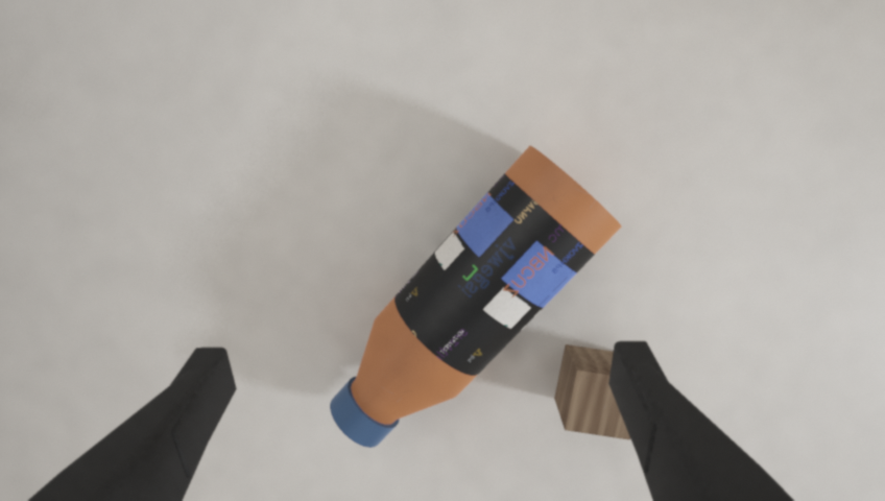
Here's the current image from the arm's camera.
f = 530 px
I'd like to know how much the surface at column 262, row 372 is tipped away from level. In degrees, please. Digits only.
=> 0
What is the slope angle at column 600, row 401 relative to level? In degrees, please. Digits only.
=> 0
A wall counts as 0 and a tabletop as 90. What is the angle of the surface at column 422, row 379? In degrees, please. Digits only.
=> 83
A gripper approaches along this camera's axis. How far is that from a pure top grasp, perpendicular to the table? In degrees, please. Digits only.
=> 13
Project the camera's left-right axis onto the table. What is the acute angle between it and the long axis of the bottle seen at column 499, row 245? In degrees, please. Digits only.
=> 49
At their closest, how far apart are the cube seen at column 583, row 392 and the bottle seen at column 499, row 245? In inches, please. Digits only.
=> 1.2
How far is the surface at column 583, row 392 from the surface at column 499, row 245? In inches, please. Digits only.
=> 3.2
